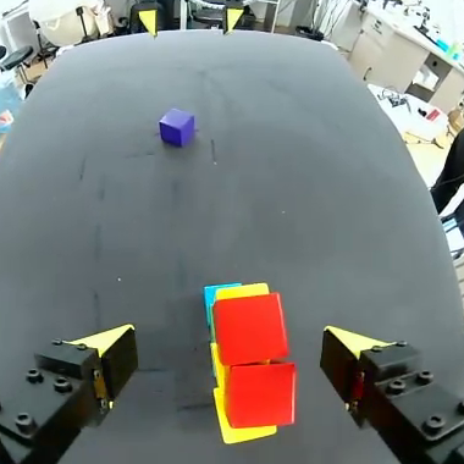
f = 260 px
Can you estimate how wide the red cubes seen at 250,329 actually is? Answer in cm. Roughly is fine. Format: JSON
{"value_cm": 3}
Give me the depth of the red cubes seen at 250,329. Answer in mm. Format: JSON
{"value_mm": 108}
